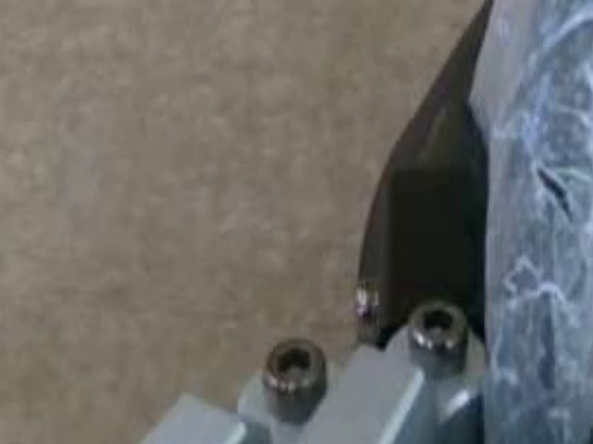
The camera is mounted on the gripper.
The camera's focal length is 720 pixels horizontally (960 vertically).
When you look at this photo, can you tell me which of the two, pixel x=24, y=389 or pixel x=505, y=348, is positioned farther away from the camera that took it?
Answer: pixel x=24, y=389
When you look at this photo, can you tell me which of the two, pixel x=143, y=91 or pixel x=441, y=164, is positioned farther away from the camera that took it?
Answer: pixel x=143, y=91
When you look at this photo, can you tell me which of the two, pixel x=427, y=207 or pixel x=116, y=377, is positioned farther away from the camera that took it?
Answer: pixel x=116, y=377
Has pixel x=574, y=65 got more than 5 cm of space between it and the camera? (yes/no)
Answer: yes
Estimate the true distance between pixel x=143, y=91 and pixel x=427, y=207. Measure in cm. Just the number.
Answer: 35.4
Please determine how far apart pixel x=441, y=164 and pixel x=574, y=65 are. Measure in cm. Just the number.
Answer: 4.4
